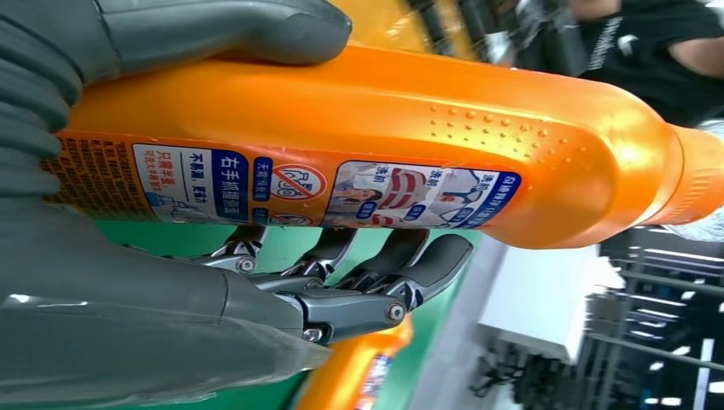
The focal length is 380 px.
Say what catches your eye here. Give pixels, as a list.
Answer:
- bottle [385,154]

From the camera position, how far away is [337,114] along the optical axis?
11.0 cm

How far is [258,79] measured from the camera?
103mm

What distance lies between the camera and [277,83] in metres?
0.105

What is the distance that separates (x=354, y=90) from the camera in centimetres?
11.1

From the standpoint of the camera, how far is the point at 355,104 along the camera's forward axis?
111 millimetres
